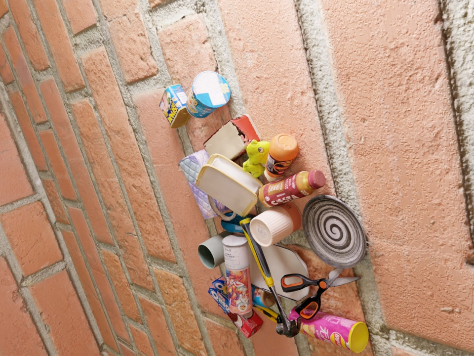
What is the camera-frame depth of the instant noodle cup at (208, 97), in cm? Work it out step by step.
Opposite edges: (206, 70), (206, 116)
Physical span parallel to the image plane ≈ 11.8 cm
Span in the image = 116 - 70 = 46 px
Focal length ≈ 450 px
Depth = focal length * physical span / span in the image = 450 * 11.8 / 46 = 115.4 cm
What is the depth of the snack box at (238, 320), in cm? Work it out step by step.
Opposite edges: (212, 282), (257, 331)
Physical span parallel to the image plane ≈ 21.6 cm
Span in the image = sqrt((257 - 212)^2 + (331 - 282)^2) = 67 px
Depth = focal length * physical span / span in the image = 450 * 21.6 / 67 = 145.1 cm
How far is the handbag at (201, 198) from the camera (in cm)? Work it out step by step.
Opposite edges: (188, 155), (216, 216)
Physical span parallel to the image plane ≈ 19.5 cm
Span in the image = sqrt((216 - 188)^2 + (216 - 155)^2) = 67 px
Depth = focal length * physical span / span in the image = 450 * 19.5 / 67 = 131.0 cm
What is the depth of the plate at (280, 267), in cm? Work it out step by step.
Opposite edges: (250, 272), (308, 272)
Physical span parallel to the image plane ≈ 15.9 cm
Span in the image = 308 - 250 = 58 px
Depth = focal length * physical span / span in the image = 450 * 15.9 / 58 = 123.4 cm
